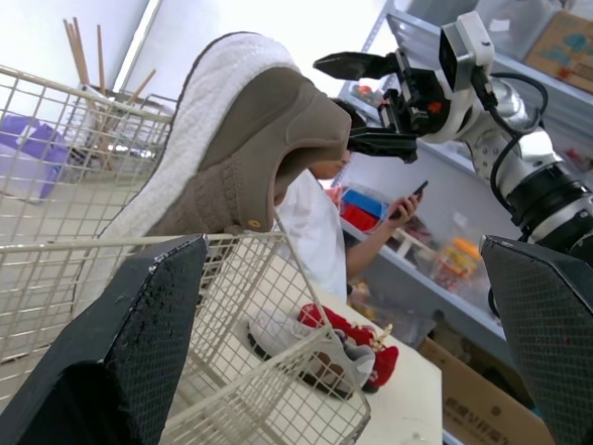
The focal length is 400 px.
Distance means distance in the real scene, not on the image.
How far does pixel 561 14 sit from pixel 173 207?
1.544 metres

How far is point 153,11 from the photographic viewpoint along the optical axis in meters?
1.014

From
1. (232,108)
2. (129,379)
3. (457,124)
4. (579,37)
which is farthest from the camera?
(579,37)

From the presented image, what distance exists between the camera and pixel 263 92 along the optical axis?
25.3 centimetres

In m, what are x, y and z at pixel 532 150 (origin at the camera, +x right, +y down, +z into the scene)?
(0.216, -0.066, 0.354)

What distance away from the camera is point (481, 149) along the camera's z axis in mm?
391

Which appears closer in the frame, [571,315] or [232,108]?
[571,315]

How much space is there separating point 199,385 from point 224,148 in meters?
0.253

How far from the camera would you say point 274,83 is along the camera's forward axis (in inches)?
10.01

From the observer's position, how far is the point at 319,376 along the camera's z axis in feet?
1.587

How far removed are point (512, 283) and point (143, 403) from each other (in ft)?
0.258

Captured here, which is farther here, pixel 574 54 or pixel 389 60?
pixel 574 54

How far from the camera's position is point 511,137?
360mm

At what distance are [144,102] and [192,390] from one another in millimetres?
441

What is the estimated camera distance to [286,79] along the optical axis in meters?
0.256

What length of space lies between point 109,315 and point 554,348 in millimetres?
78

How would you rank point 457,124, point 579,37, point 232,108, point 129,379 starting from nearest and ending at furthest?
point 129,379 → point 232,108 → point 457,124 → point 579,37

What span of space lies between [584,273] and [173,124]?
260 millimetres

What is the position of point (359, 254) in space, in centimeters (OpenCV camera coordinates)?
(20.4, 10.4, 128.2)

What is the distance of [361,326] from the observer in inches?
22.44

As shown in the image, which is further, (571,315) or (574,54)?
(574,54)

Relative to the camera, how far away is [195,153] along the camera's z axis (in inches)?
10.28

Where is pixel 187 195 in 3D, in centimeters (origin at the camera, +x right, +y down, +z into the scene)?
(-7.1, -1.8, 26.0)
